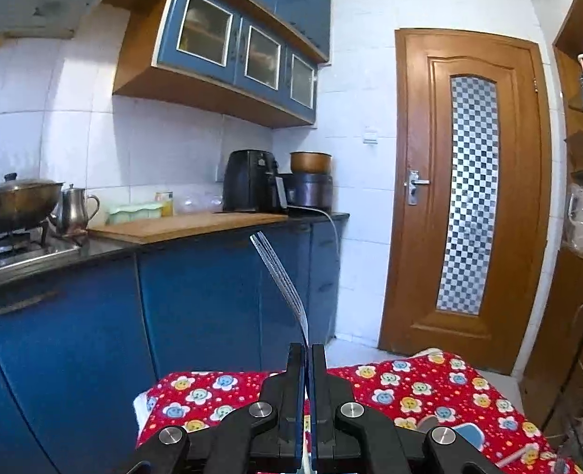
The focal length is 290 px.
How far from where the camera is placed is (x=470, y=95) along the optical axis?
1.19 meters

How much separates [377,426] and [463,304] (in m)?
1.59

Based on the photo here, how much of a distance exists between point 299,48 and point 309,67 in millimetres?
160

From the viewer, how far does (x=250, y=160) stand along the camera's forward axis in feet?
4.03

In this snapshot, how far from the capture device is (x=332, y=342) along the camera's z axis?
1714mm

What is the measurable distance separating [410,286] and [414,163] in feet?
2.16

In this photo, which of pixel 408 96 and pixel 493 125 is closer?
pixel 493 125

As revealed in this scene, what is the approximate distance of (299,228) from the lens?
1.22 meters

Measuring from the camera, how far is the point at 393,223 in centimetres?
148.4

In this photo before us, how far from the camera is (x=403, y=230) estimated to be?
1.46 meters

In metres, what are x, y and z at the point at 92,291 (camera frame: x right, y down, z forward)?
(-0.414, 0.097, 0.491)

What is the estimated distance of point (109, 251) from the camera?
0.51 m

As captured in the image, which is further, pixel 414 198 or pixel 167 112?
pixel 414 198

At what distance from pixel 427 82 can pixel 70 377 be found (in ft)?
6.07

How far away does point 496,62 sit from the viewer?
1065 mm

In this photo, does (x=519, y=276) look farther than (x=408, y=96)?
No

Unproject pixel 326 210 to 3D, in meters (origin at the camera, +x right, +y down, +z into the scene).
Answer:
(0.187, -0.141, 1.550)
